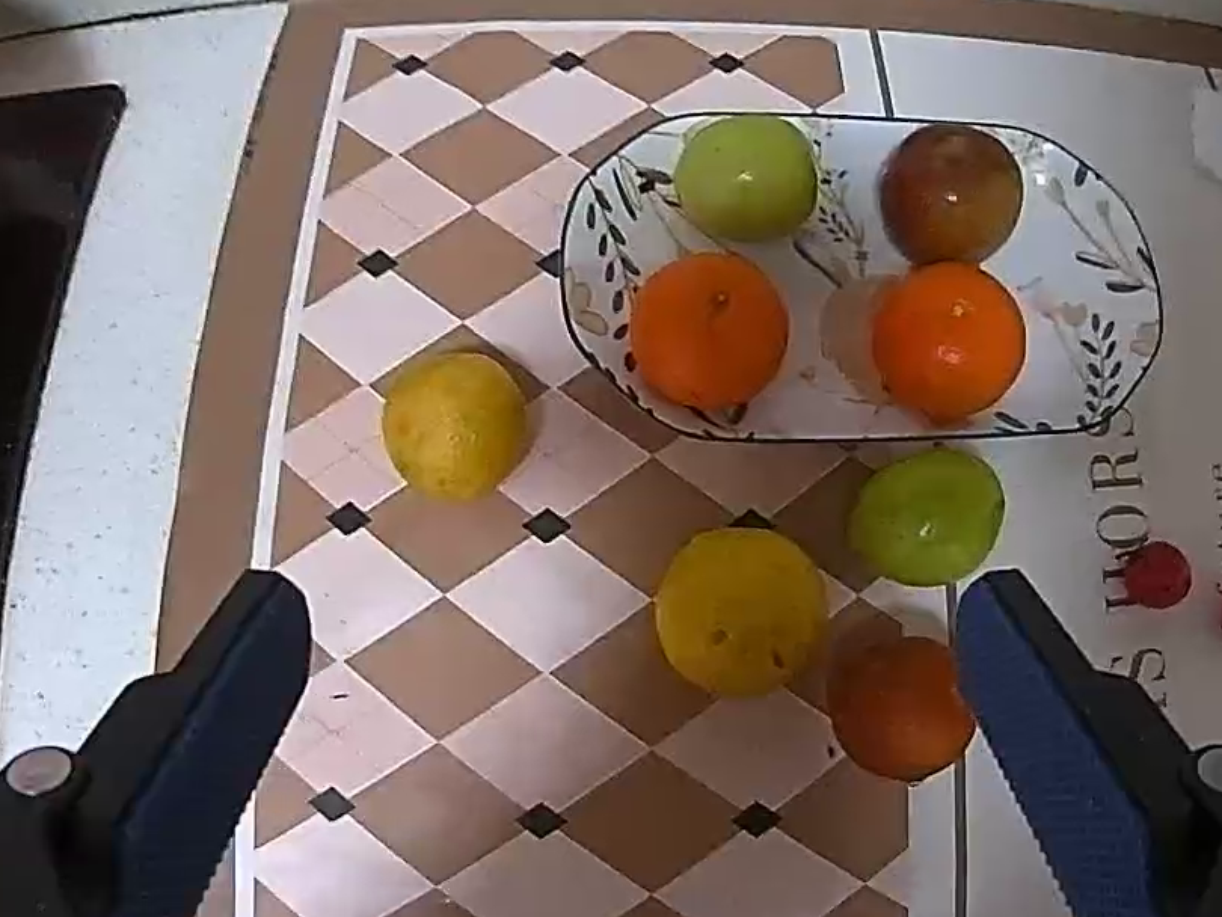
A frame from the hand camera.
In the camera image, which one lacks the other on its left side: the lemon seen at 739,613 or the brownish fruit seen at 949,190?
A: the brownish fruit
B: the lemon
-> B: the lemon
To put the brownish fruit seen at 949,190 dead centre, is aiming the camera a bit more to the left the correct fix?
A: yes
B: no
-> B: no
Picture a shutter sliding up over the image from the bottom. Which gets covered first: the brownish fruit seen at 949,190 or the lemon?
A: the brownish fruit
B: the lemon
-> B: the lemon
